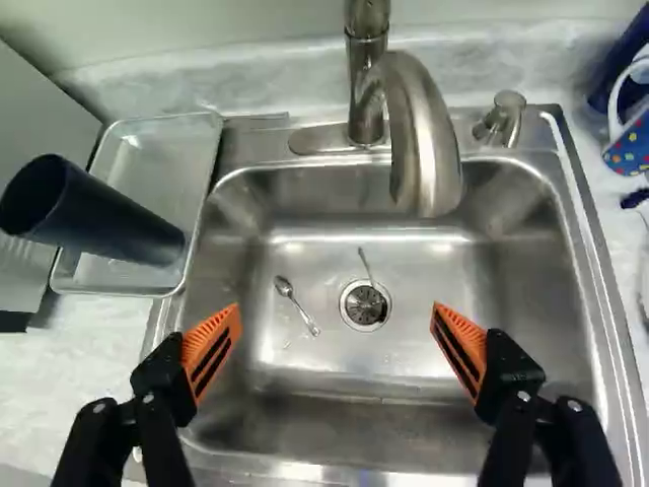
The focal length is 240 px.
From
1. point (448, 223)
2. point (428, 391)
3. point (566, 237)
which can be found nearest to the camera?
point (566, 237)

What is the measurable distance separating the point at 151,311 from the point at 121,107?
1.289 feet

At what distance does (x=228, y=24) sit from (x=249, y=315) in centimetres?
48.9

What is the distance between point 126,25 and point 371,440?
2.263 feet

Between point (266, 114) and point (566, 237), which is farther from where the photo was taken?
point (266, 114)

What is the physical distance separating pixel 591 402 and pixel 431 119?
14.21 inches

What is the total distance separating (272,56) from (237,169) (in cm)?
17.8

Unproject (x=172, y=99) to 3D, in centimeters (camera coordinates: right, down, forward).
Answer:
(-28.7, -27.6, 42.9)

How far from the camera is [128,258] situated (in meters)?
0.306

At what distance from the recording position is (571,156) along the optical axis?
13.79 inches

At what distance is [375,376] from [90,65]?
0.746 metres

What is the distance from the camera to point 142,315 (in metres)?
0.360

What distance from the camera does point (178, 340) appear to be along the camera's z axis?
0.416ft

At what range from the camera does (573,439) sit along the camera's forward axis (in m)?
0.086

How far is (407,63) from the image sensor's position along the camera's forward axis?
0.576ft

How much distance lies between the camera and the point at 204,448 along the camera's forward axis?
292 mm

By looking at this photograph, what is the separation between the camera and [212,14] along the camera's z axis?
0.330m

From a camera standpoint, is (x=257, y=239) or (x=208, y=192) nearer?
(x=208, y=192)

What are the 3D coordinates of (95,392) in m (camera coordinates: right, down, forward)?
(-0.336, 0.196, 0.335)

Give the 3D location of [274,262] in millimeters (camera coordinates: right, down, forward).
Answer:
(-135, 20, 558)

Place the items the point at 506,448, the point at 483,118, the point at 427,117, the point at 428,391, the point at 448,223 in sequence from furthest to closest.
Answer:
the point at 448,223
the point at 428,391
the point at 483,118
the point at 427,117
the point at 506,448

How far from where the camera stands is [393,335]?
488 mm

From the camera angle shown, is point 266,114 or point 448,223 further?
point 448,223
